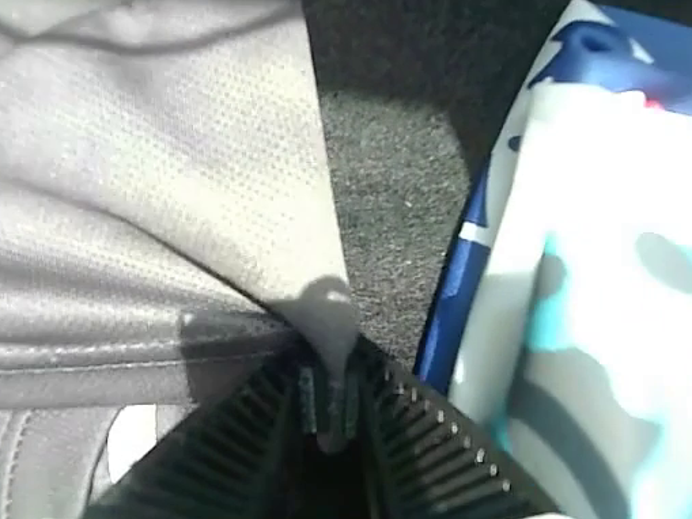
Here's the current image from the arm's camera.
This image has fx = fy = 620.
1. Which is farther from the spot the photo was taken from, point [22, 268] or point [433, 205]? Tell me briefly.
Between point [22, 268] and point [433, 205], the greater distance from the camera belongs to point [433, 205].
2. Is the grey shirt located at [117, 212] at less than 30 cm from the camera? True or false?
true
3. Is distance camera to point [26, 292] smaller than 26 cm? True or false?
true
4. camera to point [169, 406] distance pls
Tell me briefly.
From the viewpoint of this photo, point [169, 406] is 14 cm away.
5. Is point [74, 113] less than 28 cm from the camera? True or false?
true
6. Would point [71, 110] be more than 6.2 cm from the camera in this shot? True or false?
true
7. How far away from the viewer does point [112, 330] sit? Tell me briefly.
The distance between the lens and point [112, 330] is 14 cm.
